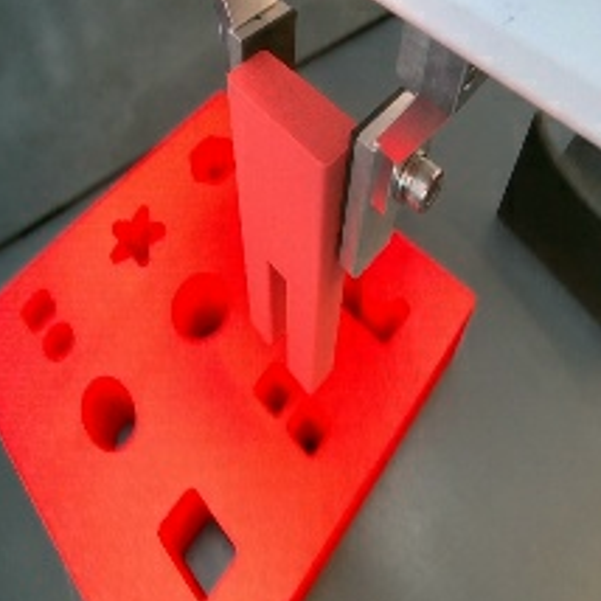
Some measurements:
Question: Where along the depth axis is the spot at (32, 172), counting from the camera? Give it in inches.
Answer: 13.9 inches

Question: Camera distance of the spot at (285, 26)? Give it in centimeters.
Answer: 13.1 centimeters

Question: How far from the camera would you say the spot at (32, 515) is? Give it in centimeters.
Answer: 26.8 centimeters

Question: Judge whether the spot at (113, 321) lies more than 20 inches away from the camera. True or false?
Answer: false

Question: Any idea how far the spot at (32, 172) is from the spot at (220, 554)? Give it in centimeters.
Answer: 27.8 centimeters

